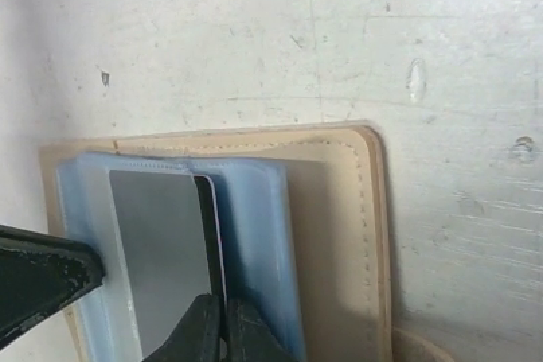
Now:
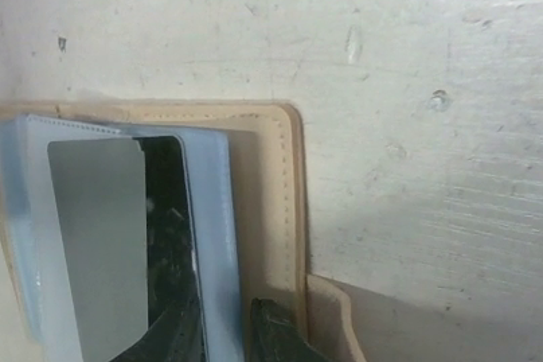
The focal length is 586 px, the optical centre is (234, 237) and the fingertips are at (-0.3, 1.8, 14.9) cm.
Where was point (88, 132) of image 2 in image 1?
[144, 168]
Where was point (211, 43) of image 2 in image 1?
[255, 79]
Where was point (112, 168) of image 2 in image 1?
[172, 202]
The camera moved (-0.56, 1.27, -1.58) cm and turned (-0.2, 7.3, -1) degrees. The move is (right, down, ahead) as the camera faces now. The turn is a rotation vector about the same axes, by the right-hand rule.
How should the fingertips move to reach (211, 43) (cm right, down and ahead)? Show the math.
Same point in image 1: (255, 79)
Lens distortion: small
With the camera's turn undone = (255, 79) rotated by (0.2, -7.3, 1) degrees = (183, 76)
Parallax in y = 76 − 43 = 33 px
Pixels from centre = 76 − 237 = -161 px
Depth = (focal length × move down − pixels from centre × move ahead) ÷ parallax = (586 × 1.27 − (-161) × (-1.58)) ÷ 33 = (744.22 − 254.38) ÷ 33 = 489.84 ÷ 33 = 14.8 cm
Right of the camera = (x − centre x) × depth ÷ focal length = (211 − 234) × 14.8 ÷ 586 = -0.6 cm
Down from the camera = (y − centre y) × depth ÷ focal length = (43 − 237) × 14.8 ÷ 586 = -4.9 cm
From the fingertips = (right, down, depth) − fingertips = (-0.6, -4.9, 14.8) − (-0.3, 1.8, 14.9) = (-0.3, -6.7, -0.1) cm
Is that point where the fingertips would close? no
